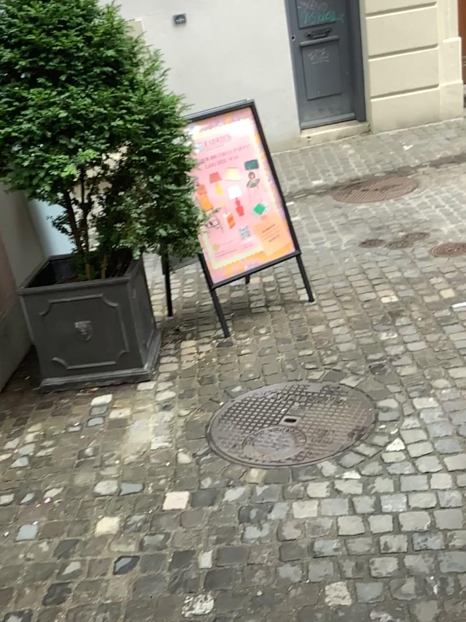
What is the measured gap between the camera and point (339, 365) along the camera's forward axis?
3.77 meters

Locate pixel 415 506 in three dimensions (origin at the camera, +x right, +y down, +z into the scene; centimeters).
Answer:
(62, 66, 271)

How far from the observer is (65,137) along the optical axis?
11.8 ft

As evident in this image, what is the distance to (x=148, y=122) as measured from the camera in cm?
376

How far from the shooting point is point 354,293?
4600 millimetres

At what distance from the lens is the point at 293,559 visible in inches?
101

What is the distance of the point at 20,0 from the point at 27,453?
1976 mm

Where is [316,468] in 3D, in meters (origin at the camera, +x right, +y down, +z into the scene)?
(0.31, 0.59, 3.02)

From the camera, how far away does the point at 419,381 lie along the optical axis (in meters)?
3.51

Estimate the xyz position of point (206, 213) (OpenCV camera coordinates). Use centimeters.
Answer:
(-14, -52, 433)

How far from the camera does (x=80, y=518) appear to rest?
2.96 m

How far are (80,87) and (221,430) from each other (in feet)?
5.20

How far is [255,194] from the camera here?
4451 mm

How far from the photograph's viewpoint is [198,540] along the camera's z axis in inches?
108

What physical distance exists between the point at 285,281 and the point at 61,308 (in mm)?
1542

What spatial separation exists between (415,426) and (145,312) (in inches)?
60.0

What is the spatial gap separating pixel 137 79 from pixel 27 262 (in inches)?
50.6
